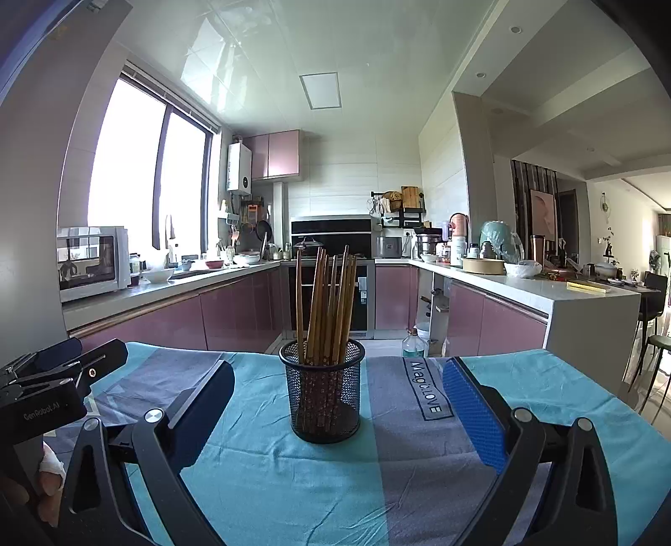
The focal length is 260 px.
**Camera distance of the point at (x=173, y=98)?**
approx. 131.3 centimeters

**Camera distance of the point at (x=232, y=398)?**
approx. 31.8 centimeters

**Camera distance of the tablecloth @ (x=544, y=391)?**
approx. 26.6 centimeters

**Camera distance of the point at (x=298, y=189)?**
approx. 294.0 centimeters

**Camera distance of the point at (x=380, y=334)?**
approx. 254.6 centimeters

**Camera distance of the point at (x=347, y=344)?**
approx. 29.3 centimeters

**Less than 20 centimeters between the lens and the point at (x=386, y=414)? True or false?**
false

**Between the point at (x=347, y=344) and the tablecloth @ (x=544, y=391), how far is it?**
approx. 30.8 centimeters

